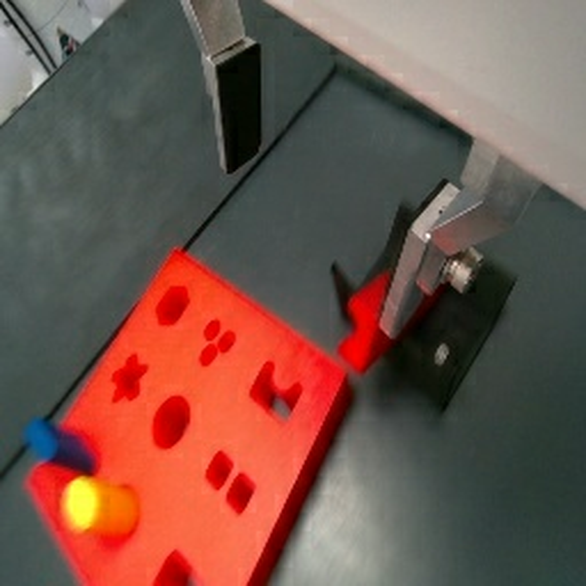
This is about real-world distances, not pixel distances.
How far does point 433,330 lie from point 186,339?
24.1 cm

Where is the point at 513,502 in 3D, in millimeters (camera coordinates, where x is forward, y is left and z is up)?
(280, -180, -123)

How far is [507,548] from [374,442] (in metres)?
0.11

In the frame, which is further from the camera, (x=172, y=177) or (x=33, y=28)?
(x=33, y=28)

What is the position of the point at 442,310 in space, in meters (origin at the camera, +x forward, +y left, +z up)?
(0.345, -0.151, -0.011)

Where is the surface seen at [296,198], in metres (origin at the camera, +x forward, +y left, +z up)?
(0.457, -0.013, 0.093)

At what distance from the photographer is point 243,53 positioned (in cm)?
14.2

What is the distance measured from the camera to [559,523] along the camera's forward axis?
0.27m

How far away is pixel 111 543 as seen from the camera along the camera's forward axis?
302mm

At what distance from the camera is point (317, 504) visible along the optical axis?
0.32m

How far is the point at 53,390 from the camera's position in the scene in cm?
42.9

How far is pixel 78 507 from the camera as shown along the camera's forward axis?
0.878 ft

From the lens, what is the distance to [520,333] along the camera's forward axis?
0.33 meters

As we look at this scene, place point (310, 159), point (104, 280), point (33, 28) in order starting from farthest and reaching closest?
point (33, 28), point (310, 159), point (104, 280)

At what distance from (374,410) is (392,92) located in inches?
12.50

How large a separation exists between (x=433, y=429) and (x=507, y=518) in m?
0.07

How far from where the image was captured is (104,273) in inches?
17.25

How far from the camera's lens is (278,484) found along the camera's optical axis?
0.935ft

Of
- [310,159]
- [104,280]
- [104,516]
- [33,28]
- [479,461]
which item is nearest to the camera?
[104,516]

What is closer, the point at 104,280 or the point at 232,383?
the point at 232,383

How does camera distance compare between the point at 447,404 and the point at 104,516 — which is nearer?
the point at 104,516

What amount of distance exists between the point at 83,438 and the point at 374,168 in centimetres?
39.1

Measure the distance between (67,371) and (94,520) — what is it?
0.22 metres
